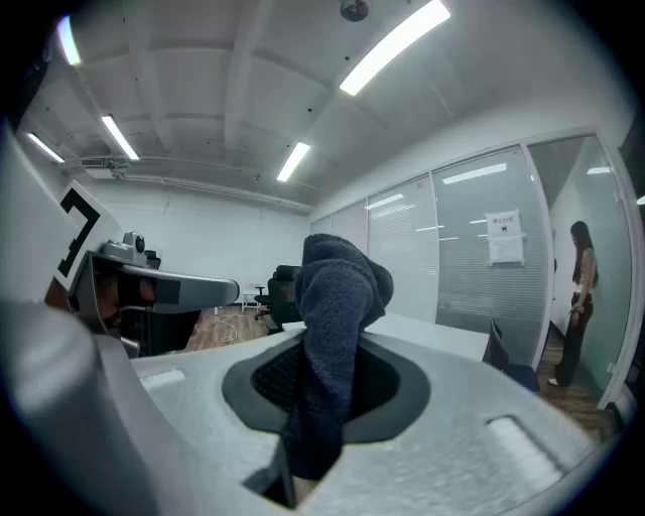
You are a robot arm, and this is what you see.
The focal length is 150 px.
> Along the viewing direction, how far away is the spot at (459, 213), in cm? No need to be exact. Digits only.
136
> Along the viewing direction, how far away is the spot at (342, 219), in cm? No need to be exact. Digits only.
318
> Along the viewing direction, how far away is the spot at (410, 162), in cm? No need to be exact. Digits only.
190
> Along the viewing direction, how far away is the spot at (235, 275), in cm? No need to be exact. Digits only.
349
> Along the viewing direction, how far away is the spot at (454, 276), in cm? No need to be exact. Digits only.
138
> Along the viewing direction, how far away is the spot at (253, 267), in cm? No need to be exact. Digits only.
372
